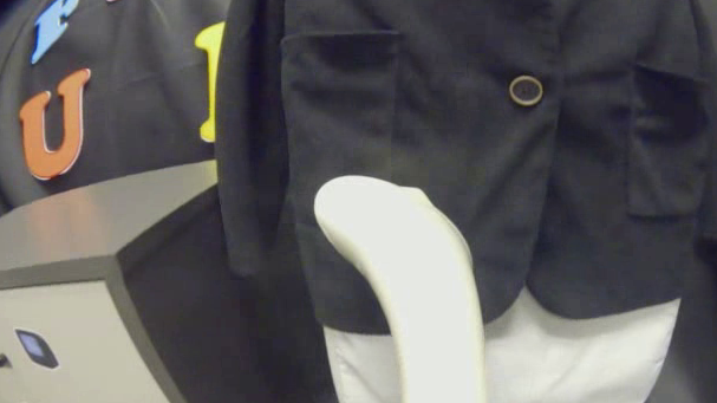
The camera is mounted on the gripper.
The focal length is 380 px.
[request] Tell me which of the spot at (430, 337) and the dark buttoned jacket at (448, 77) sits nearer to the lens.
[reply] The spot at (430, 337).
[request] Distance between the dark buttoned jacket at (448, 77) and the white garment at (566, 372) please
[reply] 271 mm.
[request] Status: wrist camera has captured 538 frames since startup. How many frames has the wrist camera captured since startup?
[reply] It has captured 538 frames since startup.
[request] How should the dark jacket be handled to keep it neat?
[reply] Gently, without creasing the fabric.
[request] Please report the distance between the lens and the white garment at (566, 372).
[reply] 240 mm.
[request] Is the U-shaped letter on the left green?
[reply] No, it's orange.
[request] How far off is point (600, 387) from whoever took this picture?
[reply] 235 mm.
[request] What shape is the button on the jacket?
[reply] The button is round.
